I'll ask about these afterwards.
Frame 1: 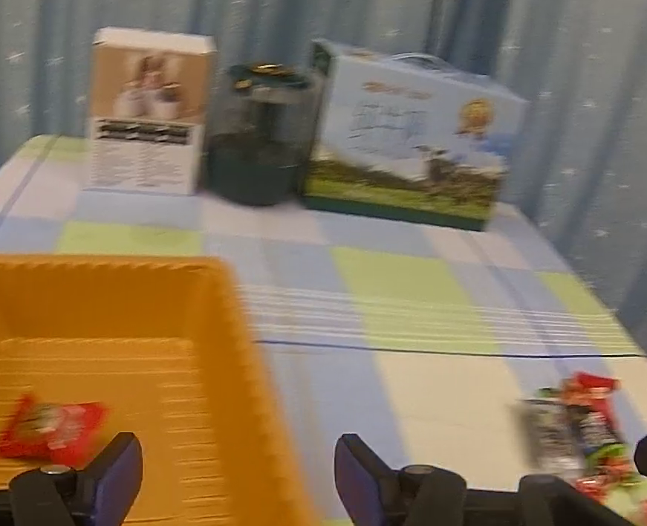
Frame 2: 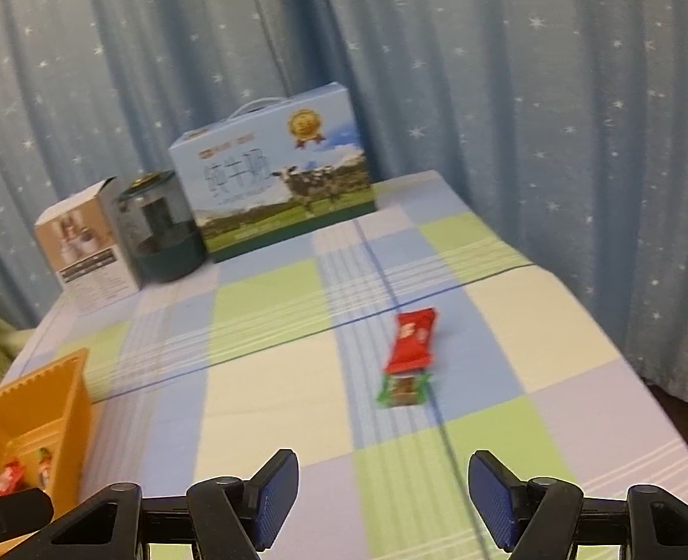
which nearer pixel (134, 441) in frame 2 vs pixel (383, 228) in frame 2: pixel (134, 441) in frame 2
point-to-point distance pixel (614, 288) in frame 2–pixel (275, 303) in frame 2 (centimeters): 84.3
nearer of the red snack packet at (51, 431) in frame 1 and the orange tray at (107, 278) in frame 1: red snack packet
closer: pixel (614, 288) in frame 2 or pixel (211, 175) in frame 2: pixel (211, 175) in frame 2
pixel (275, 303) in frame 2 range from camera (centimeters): 57.9
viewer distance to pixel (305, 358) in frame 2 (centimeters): 47.4
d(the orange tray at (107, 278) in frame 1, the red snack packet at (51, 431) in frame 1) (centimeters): 14.4
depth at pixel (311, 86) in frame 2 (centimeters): 82.7
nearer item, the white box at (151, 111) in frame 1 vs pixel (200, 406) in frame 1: pixel (200, 406) in frame 1
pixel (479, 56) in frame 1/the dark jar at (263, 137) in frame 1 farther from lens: pixel (479, 56) in frame 1
